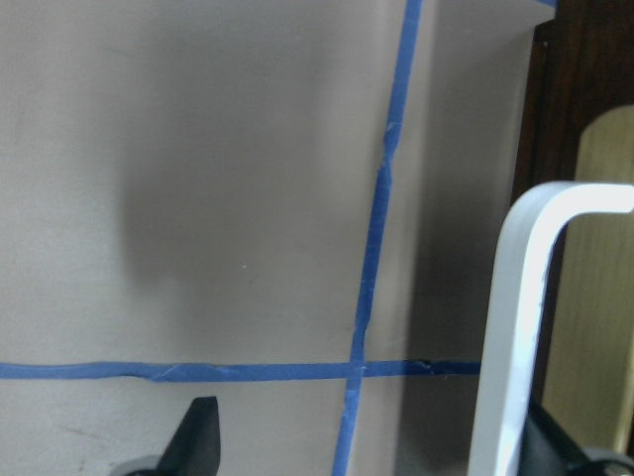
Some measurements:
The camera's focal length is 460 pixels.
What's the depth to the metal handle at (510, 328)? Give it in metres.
0.151 metres
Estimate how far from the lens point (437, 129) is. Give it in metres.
0.278 metres
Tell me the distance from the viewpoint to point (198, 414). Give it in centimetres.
13.2 centimetres
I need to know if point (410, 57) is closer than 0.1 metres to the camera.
no
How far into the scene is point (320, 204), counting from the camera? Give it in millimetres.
262 millimetres
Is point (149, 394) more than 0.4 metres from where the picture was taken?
no
